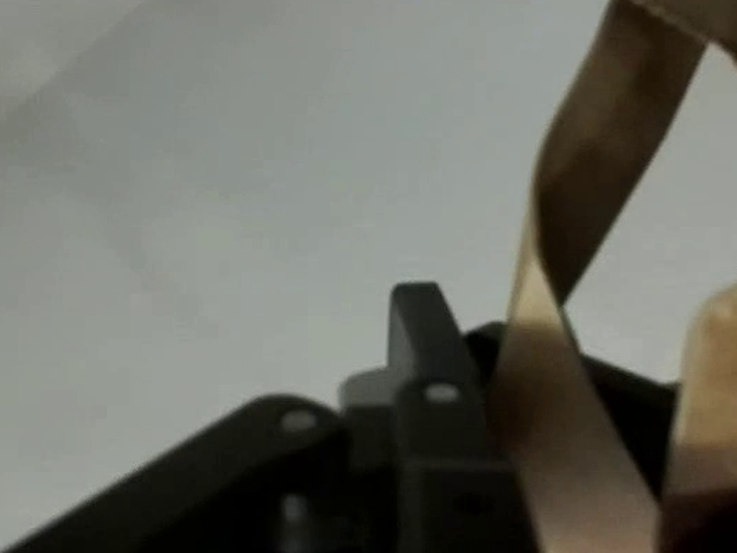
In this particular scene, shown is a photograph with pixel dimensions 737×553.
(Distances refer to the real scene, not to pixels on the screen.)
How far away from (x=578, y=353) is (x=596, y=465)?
0.029 metres

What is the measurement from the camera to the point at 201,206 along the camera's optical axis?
0.819m

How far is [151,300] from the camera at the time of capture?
0.781 m

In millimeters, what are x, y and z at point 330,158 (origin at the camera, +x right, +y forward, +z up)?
(-30, 772, 90)

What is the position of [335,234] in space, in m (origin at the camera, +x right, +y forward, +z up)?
(-0.025, 0.721, 0.030)

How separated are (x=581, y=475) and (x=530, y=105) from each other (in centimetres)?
60.4

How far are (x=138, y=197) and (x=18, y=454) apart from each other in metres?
0.244

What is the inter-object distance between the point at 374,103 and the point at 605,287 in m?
0.274

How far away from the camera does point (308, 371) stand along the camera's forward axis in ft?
2.157

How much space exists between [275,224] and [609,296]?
27.8 cm

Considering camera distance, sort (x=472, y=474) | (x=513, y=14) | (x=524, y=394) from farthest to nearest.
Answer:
(x=513, y=14), (x=524, y=394), (x=472, y=474)

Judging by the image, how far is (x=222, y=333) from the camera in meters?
0.719

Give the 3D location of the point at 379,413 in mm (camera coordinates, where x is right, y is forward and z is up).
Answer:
(1, 130, -17)

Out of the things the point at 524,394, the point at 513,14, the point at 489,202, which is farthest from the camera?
the point at 513,14

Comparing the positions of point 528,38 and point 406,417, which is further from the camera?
point 528,38

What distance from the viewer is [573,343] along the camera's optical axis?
14.3 cm

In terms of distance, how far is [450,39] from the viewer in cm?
78.6

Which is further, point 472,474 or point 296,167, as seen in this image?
point 296,167

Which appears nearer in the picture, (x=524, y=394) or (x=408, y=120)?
(x=524, y=394)

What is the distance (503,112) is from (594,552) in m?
0.613

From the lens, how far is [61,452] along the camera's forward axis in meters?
0.730

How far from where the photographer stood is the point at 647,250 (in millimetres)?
582

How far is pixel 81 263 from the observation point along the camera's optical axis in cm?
85.5
